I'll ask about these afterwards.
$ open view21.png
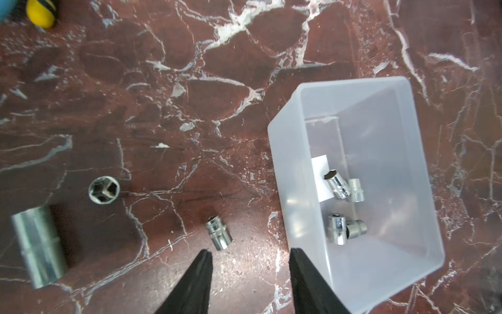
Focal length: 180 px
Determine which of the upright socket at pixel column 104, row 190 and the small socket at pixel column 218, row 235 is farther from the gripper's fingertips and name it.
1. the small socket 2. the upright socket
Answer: 2
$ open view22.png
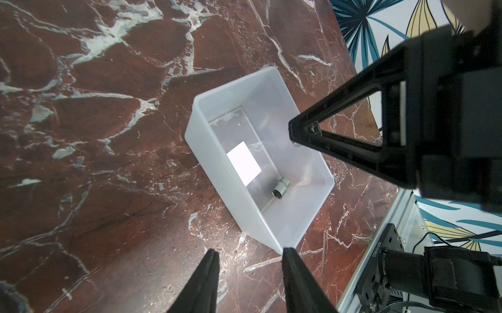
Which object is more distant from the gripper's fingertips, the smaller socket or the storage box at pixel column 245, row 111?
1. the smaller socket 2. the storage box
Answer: 2
